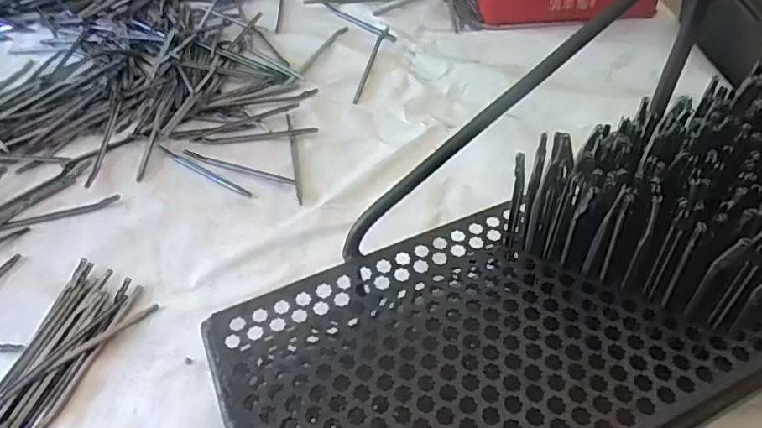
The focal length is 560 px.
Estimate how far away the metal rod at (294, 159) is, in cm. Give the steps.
Edge pixels: (289, 114), (301, 205)
Actual size ≈ 8.4 cm
Size in the image = √((301 - 289)² + (205 - 114)²) = 92 px
Depth = focal length · actual size / size in the image = 560 · 8.4 / 92 = 51.1 cm
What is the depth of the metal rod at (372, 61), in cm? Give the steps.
Edge pixels: (387, 27), (352, 103)
Actual size ≈ 8.8 cm
Size in the image = √((387 - 352)² + (103 - 27)²) = 84 px
Depth = focal length · actual size / size in the image = 560 · 8.8 / 84 = 58.7 cm
